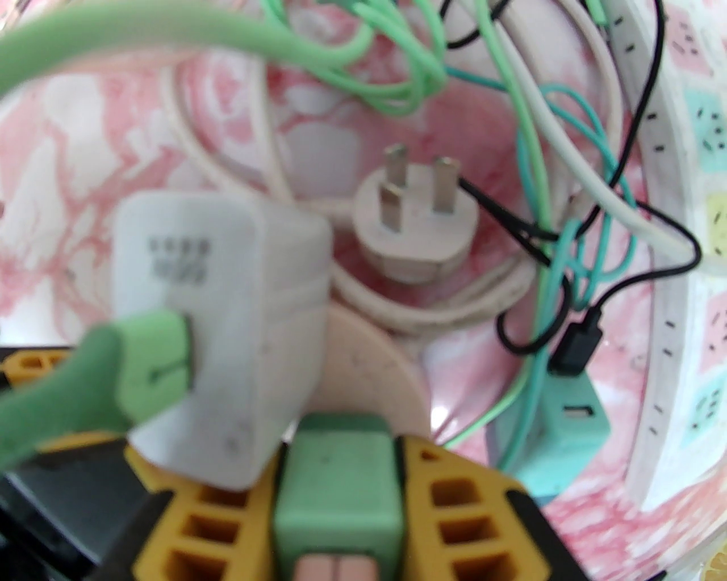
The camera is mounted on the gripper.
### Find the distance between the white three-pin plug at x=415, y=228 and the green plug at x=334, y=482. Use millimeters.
~69 mm

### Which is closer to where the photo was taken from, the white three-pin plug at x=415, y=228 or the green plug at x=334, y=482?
the green plug

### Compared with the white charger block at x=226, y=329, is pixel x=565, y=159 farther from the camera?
yes

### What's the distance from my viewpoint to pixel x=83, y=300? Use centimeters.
~14.6 cm

